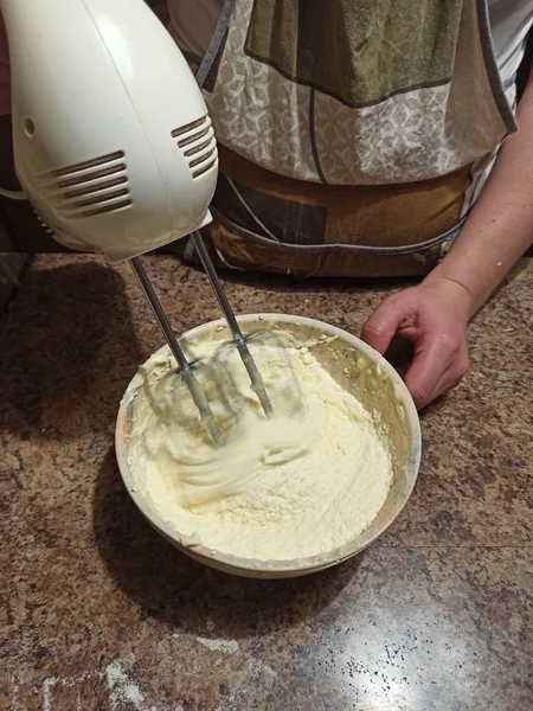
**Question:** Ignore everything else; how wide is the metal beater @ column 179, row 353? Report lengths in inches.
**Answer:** I'd estimate 2.0 in.

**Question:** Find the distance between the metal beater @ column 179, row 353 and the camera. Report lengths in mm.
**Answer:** Depth: 625 mm.

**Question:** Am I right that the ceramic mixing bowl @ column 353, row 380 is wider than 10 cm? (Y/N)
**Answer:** Y.

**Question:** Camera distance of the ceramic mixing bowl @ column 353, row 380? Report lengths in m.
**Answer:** 0.690 m or so.

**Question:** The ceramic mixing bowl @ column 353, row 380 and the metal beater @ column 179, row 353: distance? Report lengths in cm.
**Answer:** My estimate is 14.5 cm.

